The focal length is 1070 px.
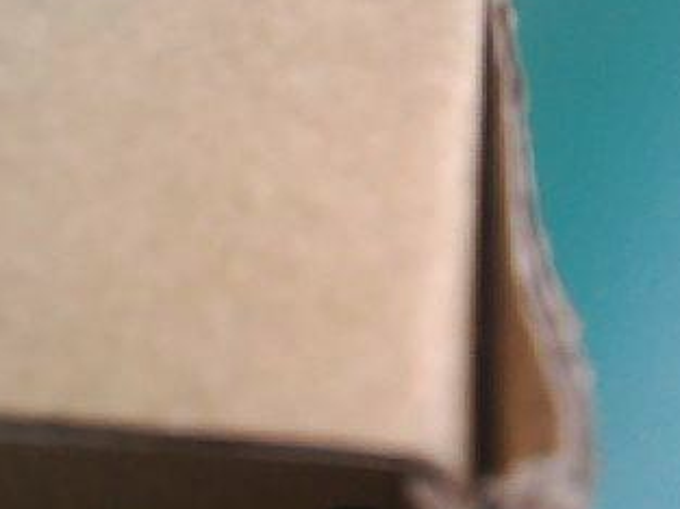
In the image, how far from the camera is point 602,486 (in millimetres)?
262

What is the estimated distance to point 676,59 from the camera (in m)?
0.36

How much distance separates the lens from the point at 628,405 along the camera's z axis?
10.87 inches

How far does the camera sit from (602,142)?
337mm

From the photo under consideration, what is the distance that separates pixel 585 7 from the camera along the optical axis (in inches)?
14.95
